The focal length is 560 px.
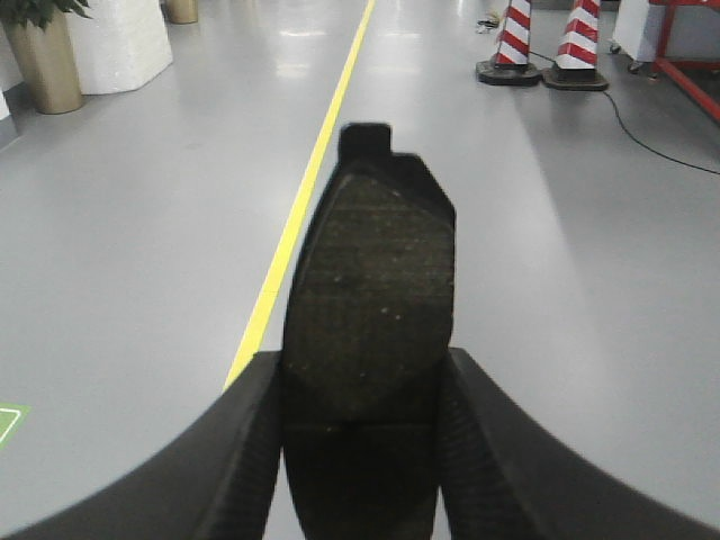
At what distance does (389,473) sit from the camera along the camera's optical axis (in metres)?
0.13

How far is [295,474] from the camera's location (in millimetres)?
128

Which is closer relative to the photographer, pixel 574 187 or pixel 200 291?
pixel 200 291

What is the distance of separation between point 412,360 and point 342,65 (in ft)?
12.39

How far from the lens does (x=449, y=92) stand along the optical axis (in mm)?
3275

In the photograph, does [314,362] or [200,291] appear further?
[200,291]

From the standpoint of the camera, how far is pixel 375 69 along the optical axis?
362.0cm

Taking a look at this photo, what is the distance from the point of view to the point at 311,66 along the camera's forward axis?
3655 mm

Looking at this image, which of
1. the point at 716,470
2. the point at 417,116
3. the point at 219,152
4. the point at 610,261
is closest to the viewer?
the point at 716,470

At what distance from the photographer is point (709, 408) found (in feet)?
4.58

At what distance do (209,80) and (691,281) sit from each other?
2.81m

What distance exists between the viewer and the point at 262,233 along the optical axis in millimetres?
2008

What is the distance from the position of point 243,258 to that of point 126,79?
190.2 cm

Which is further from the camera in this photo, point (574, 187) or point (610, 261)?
point (574, 187)

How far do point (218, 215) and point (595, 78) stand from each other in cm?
248.9

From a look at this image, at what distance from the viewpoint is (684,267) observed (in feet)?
6.17

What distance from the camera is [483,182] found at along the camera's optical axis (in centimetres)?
235.8

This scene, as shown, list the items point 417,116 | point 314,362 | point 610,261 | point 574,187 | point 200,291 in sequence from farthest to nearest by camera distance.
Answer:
1. point 417,116
2. point 574,187
3. point 610,261
4. point 200,291
5. point 314,362

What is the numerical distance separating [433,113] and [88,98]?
1950 millimetres

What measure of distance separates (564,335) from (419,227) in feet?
5.29

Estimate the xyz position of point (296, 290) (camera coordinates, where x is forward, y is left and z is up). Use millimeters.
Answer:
(120, 14, -8)

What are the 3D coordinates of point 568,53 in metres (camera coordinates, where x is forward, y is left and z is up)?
(3.299, -1.232, 1.175)

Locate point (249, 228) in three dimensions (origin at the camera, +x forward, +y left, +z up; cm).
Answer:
(203.6, 40.5, 8.5)
